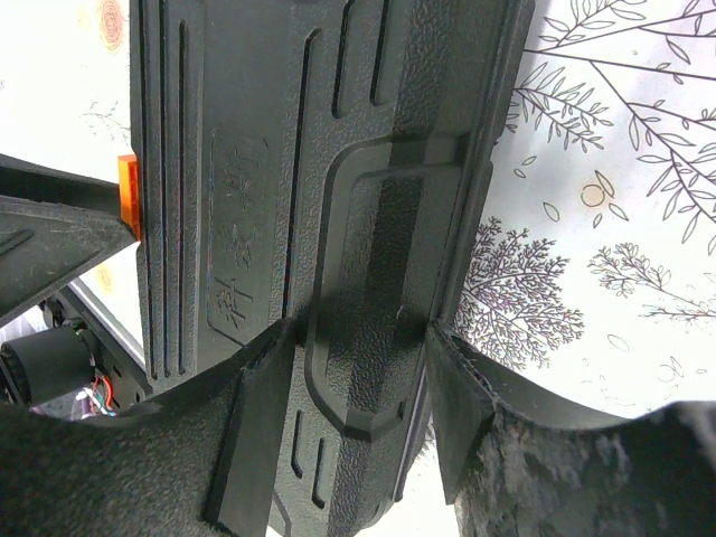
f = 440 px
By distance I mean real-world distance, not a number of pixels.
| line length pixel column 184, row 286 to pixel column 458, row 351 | 4.9 in |
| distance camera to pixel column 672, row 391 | 5.7 in |
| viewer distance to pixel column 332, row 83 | 4.6 in |
